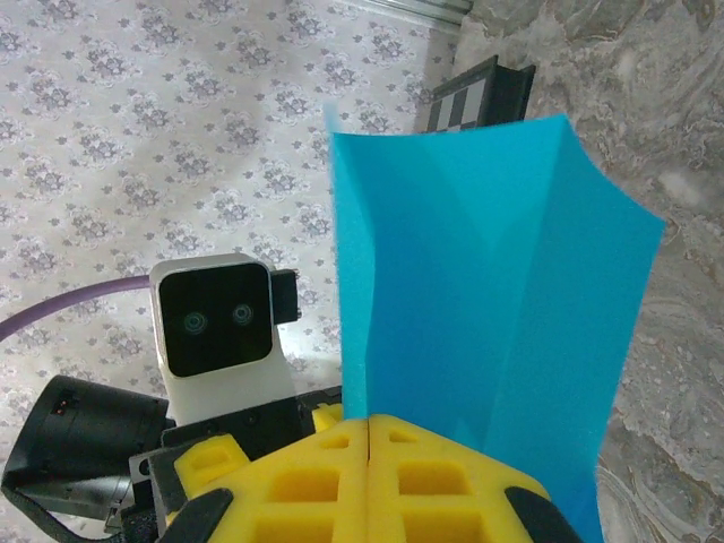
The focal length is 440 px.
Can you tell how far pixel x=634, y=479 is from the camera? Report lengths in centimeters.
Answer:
25.5 cm.
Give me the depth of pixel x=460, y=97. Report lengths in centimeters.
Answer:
49.1 cm.
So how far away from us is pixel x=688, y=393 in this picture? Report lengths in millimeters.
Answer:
231 mm.
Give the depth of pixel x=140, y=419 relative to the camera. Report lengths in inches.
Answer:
8.7 in.
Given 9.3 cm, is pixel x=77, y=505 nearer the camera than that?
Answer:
No.
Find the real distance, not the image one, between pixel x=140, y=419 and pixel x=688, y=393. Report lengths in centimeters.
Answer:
28.4 cm.
